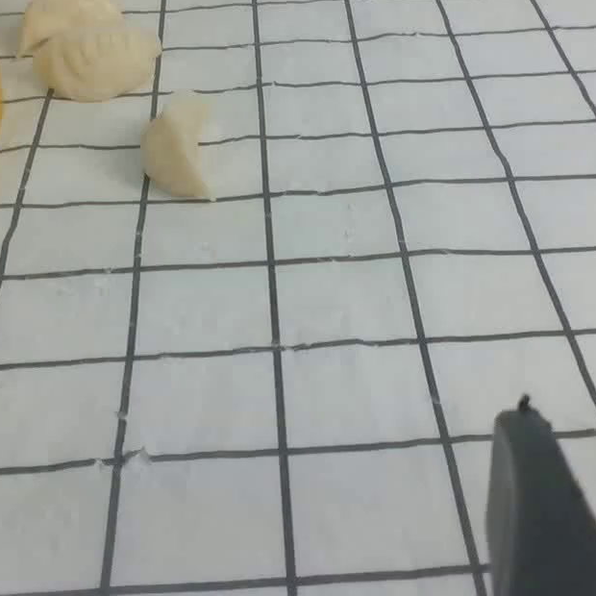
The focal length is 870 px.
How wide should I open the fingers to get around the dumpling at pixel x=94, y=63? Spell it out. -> Two inches.
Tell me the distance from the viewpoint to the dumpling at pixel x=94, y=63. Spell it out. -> Sixteen inches.
